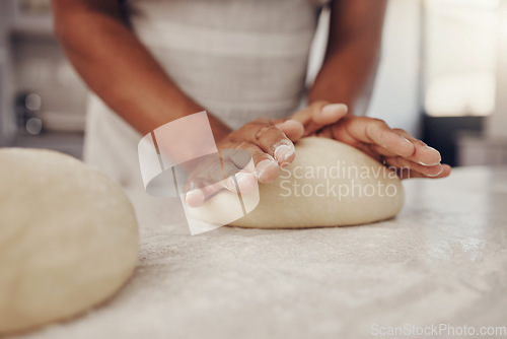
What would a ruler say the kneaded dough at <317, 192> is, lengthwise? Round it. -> About 23 centimeters.
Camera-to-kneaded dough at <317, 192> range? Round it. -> About 61 centimeters.
